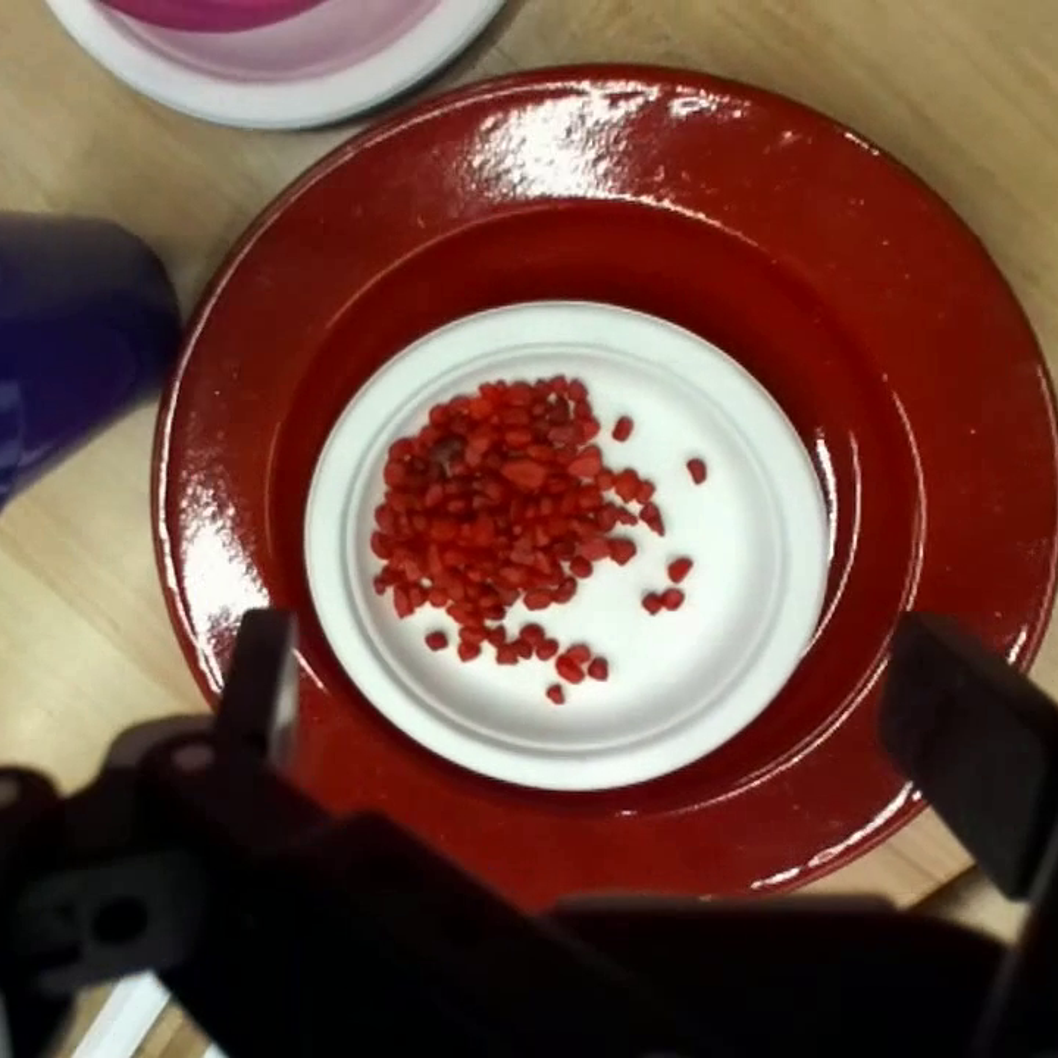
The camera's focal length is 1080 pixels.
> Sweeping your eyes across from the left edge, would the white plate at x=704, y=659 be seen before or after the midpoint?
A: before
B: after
B
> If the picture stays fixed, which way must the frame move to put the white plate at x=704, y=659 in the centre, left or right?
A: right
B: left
A
